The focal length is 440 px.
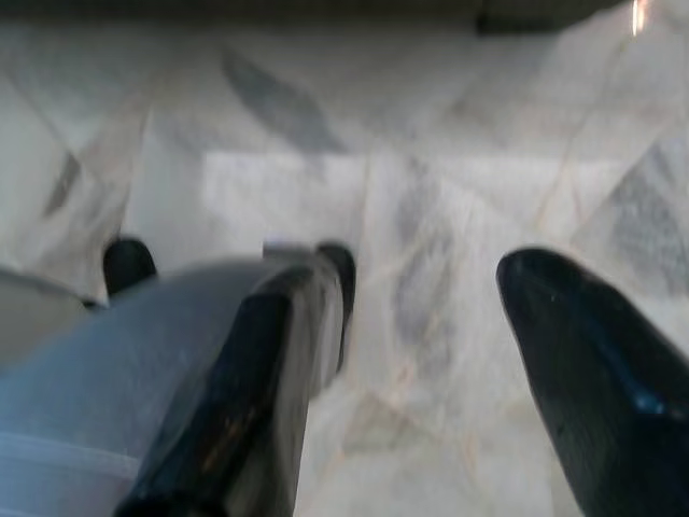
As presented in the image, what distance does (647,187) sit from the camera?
603 millimetres

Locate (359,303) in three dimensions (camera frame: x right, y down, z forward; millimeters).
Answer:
(22, 73, 617)

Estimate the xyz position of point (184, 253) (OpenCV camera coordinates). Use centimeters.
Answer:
(-22.5, 0.3, 61.9)

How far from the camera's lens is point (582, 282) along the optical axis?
78mm

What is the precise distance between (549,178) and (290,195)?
360 millimetres

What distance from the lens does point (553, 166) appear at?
60.3 centimetres

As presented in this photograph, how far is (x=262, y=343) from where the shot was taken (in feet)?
0.209

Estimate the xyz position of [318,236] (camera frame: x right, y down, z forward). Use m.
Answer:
(-0.036, -0.021, 0.615)

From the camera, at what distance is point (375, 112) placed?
60.5 centimetres

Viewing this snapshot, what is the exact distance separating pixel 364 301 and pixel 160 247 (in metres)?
0.297

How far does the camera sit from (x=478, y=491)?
0.635m

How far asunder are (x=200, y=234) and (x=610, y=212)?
572mm

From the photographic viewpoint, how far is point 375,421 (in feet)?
2.058

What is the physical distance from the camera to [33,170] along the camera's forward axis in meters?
0.615

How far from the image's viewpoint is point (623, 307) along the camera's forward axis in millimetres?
69

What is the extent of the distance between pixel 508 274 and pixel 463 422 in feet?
1.954

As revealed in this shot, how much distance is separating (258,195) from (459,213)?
0.280 metres

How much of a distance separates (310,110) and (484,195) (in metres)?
0.269
